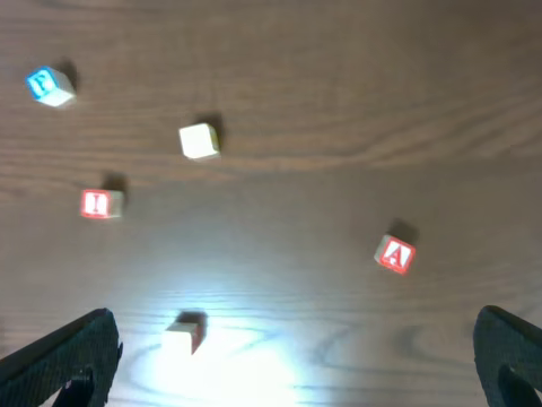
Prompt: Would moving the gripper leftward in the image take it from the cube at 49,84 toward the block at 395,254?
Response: no

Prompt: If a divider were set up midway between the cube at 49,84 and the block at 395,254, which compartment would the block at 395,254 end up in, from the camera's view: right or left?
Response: right

